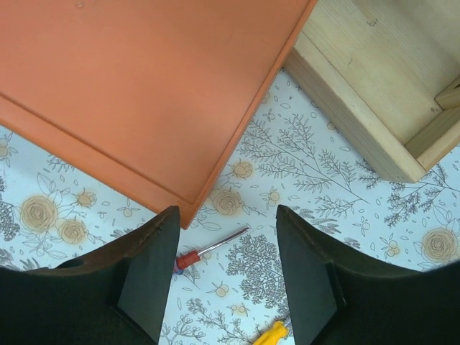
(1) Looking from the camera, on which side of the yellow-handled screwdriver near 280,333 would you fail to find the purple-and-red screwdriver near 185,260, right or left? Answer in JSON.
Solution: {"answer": "right"}
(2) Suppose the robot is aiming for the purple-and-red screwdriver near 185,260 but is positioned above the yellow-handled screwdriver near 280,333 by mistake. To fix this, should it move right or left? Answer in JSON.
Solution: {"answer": "left"}
